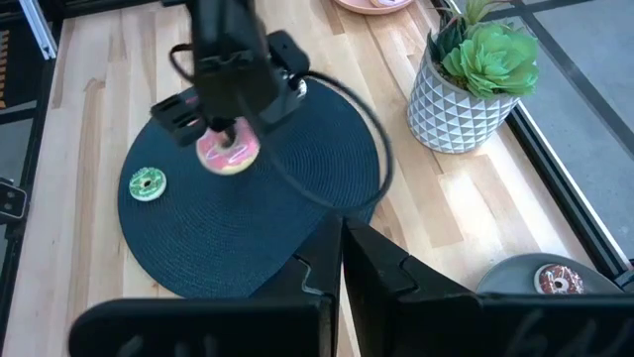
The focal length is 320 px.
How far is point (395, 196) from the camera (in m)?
0.45
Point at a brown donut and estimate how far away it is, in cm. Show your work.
Location: (558, 279)
Edges: (534, 279), (581, 279)
Size in pixels = 581 - 534 = 47 px
Actual size: about 5.1 cm
Distance = focal length * actual size / size in pixels = 320 * 5.1 / 47 = 34.7 cm
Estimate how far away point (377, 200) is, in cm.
43.6
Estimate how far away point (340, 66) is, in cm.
55.7
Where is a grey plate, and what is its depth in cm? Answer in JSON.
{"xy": [509, 277], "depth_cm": 38.5}
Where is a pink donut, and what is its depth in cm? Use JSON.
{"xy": [223, 160], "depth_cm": 40.4}
